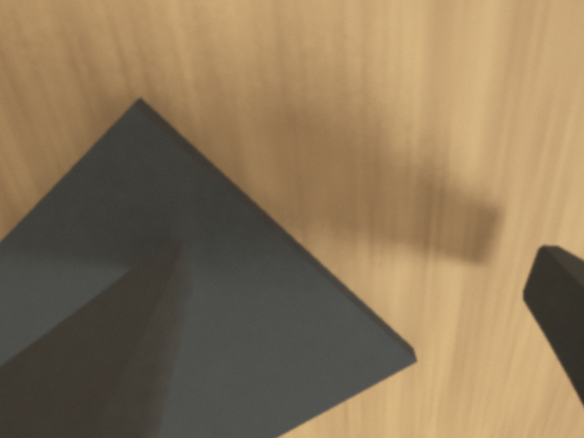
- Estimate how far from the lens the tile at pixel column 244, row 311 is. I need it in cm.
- 12.1 cm
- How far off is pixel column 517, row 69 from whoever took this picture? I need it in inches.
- 3.5 in
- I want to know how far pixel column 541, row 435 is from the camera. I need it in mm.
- 158 mm
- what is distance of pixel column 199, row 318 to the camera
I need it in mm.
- 122 mm
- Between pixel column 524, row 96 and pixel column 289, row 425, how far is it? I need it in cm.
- 12.1 cm
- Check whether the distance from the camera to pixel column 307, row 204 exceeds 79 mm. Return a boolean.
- true
